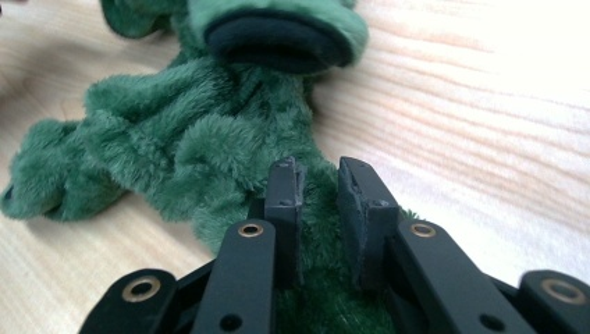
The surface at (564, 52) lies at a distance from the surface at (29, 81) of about 33 cm.
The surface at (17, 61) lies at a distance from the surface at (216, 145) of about 25 cm.
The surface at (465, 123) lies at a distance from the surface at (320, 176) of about 7 cm.
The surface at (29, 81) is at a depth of 22 cm.
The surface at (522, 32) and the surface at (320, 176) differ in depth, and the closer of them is the surface at (320, 176).
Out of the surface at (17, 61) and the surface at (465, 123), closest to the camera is the surface at (465, 123).
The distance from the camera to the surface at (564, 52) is 13 cm.
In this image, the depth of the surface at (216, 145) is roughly 10 cm.
